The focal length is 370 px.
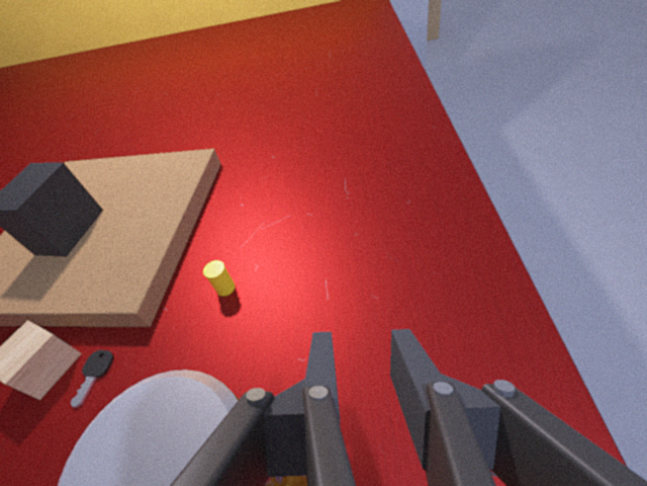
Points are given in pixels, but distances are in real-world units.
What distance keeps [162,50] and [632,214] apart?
1.376 metres

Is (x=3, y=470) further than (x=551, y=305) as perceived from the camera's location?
No

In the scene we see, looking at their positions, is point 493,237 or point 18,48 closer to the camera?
point 493,237

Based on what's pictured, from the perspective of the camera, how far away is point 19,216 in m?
0.303

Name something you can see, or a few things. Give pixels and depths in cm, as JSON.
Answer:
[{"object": "box", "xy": [115, 245], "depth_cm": 34.3}, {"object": "block", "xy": [34, 359], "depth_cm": 26.5}, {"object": "key", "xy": [92, 373], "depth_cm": 28.0}, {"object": "cap", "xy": [219, 277], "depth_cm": 29.5}]

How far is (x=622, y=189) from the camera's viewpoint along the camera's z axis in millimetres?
1201

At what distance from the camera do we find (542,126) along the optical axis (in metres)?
1.483

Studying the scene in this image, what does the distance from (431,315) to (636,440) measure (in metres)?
0.833

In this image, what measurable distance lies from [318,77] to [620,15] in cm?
239.0

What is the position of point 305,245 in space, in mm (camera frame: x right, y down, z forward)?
(-16, 2, 335)

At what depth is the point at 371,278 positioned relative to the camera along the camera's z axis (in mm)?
299

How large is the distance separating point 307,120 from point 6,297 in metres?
0.365

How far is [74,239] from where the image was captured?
35.0 centimetres

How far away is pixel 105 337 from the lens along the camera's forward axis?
0.303m

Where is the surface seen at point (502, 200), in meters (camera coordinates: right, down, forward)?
(0.615, -0.144, 1.253)

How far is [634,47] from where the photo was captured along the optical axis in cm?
176.5

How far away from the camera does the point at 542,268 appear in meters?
1.058

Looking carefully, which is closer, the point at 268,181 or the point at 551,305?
the point at 268,181
